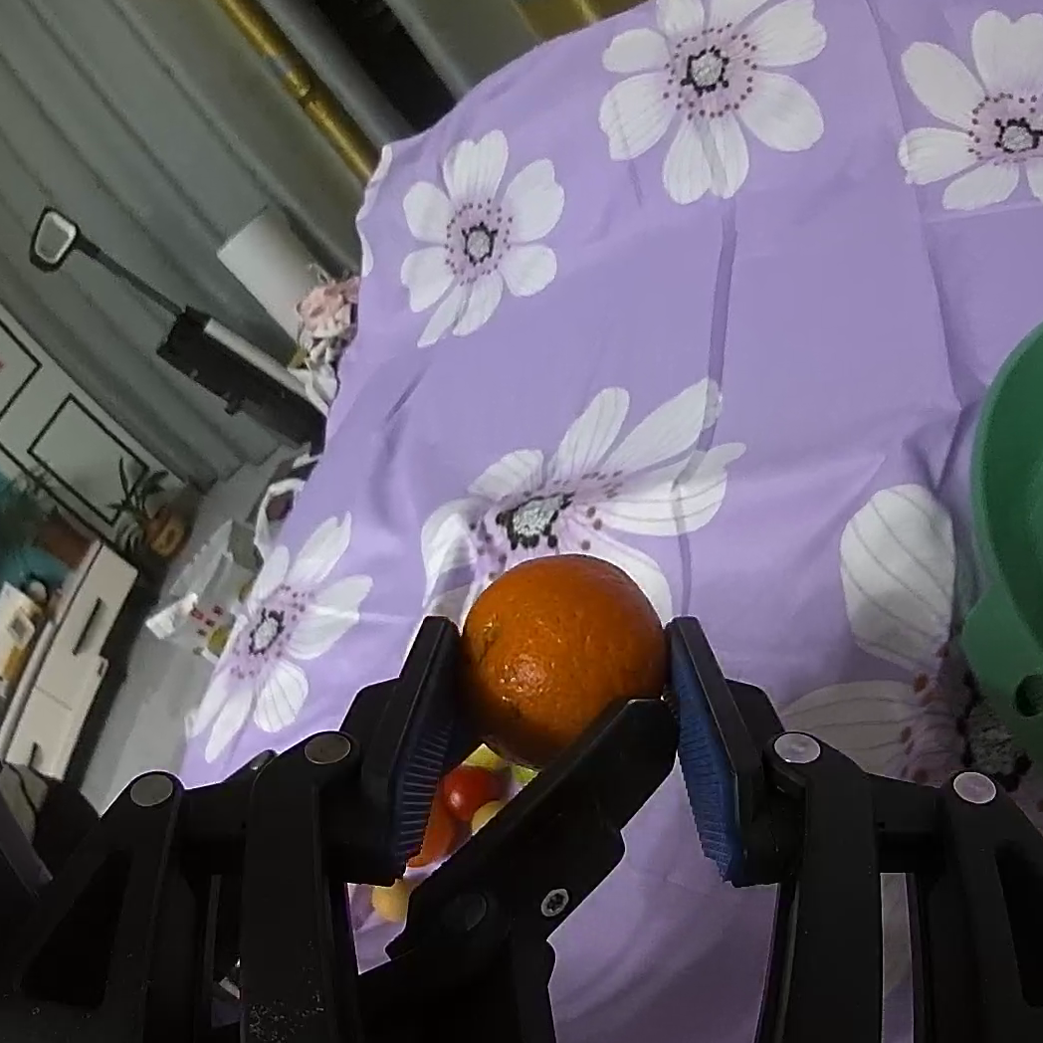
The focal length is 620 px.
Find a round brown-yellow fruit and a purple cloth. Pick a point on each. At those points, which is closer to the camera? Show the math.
Round brown-yellow fruit: at (563, 639), depth ≈ 9.6 cm
Purple cloth: at (718, 267), depth ≈ 45.6 cm
Depths: 9.6 < 45.6
Answer: round brown-yellow fruit
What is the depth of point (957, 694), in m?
0.166
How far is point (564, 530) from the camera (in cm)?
33.4
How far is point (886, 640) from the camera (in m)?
0.199
